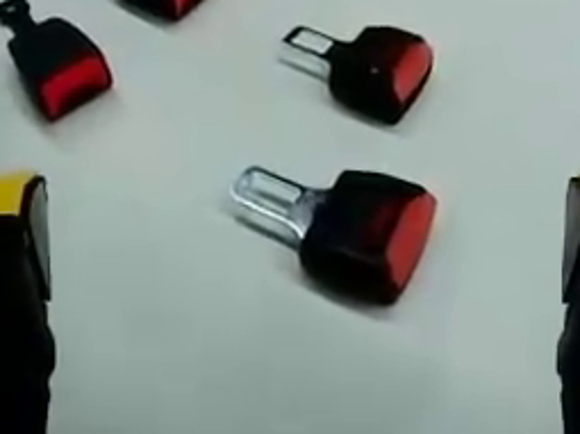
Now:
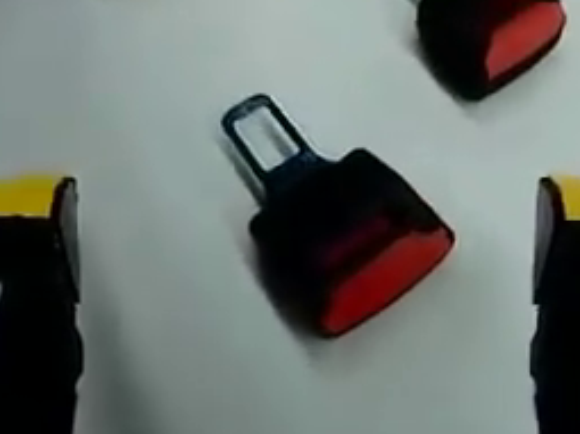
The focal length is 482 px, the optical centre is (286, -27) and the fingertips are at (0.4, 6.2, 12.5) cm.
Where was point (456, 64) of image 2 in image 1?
[371, 105]
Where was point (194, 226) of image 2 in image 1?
[245, 276]
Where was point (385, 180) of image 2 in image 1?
[377, 180]
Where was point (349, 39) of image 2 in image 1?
[284, 114]
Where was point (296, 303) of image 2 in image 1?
[356, 290]
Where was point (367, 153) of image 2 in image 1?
[352, 171]
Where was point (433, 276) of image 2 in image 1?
[429, 234]
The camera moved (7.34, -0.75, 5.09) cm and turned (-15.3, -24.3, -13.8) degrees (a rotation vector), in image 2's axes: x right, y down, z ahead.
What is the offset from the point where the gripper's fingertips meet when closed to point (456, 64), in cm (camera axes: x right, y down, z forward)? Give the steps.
Same point in image 1: (371, 105)
Lens distortion: small
With the camera's turn undone = (371, 105) rotated by (15.3, 24.3, 13.8) degrees = (578, 28)
Disparity in x = 578 - 456 = 122 px
Pixels from centre = 578 - 286 = 292 px
Depth = (focal length * move right - pixels from centre * move ahead) / disparity = (482 * 7.34 - 292 * 5.09) / 122 = (3537.88 - 1486.28) / 122 = 2051.6 / 122 = 16.8 cm
Right of the camera ≈ 6.2 cm
Down from the camera ≈ 3.4 cm
Offset = (right, down, depth) - fingertips = (6.2, 3.4, 16.8) - (0.4, 6.2, 12.5) = (5.8, -2.8, 4.3) cm
If I closed now, would that point be between the fingertips? no
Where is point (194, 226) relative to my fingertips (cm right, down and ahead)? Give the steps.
Same point in image 1: (245, 276)
Lens distortion: noticeable, but triangulation still works here
With the camera's turn undone = (245, 276) rotated by (15.3, 24.3, 13.8) degrees = (395, 131)
Disparity in x = 395 - 194 = 201 px
Pixels from centre = 395 - 286 = 109 px
Depth = (focal length * move right - pixels from centre * move ahead) / disparity = (482 * 7.34 - 109 * 5.09) / 201 = (3537.88 - 554.81) / 201 = 2983.07 / 201 = 14.8 cm
Right of the camera ≈ -3.2 cm
Down from the camera ≈ 8.7 cm
Offset = (right, down, depth) - fingertips = (-3.2, 8.7, 14.8) - (0.4, 6.2, 12.5) = (-3.6, 2.5, 2.3) cm
If I closed now, would that point be between the fingertips? no
